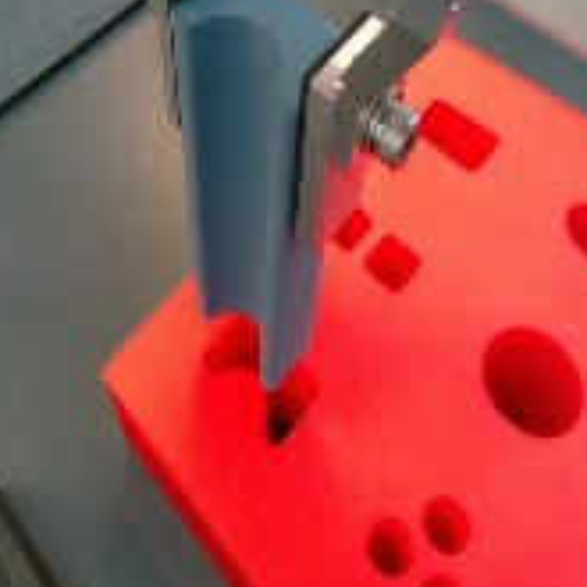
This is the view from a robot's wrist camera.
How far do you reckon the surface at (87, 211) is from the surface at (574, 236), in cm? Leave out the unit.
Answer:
25.0
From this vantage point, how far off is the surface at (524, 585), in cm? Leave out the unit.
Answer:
18.4
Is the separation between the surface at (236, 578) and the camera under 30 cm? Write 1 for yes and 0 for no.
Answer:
1
